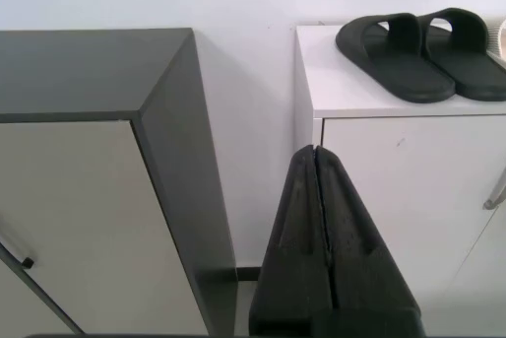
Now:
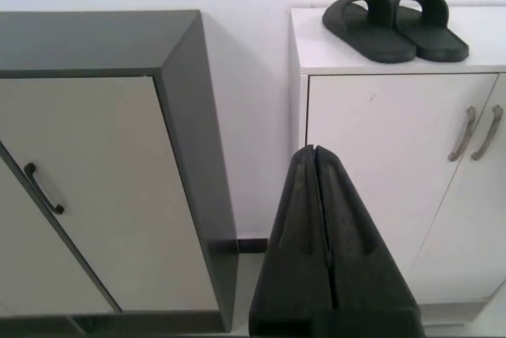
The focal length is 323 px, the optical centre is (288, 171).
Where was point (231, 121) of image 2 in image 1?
[230, 147]
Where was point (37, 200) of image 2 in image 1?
[1, 253]
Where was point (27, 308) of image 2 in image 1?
out of view
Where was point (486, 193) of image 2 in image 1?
out of view
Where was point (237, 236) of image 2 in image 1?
[236, 264]
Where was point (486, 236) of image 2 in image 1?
out of view
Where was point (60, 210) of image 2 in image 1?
[29, 263]
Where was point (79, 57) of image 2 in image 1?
[40, 95]
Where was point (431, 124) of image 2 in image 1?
[468, 171]
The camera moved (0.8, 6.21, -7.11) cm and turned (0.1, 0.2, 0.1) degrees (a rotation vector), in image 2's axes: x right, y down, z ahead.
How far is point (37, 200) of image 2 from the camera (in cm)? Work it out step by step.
Match in image 1: (1, 253)
Lens distortion: small
Without the rotation = (1, 253) rotated by (-0.1, -0.2, -0.1) degrees = (-1, 254)
Parallax in y = 254 - 200 = 54 px
Pixels from centre = 254 - 171 = 83 px
Depth = (focal length × move down - pixels from centre × move ahead) / parallax = (323 × 6.21 - 83 × (-7.11)) / 54 = (2005.83 - (-590.13)) / 54 = 2595.96 / 54 = 48.1 cm
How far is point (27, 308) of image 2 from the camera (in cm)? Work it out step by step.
Match in image 1: out of view, so can't triangulate
Depth ≈ 66.1 cm
